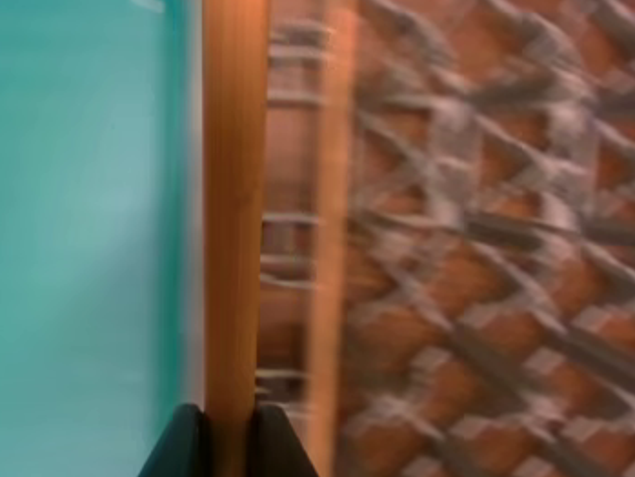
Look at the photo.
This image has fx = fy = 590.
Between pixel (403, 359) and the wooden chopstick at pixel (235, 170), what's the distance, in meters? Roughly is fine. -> 0.23
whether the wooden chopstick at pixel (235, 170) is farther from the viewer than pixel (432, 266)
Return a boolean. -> False
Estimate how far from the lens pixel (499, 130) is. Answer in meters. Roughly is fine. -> 0.28
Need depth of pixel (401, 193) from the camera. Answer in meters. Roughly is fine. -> 0.28
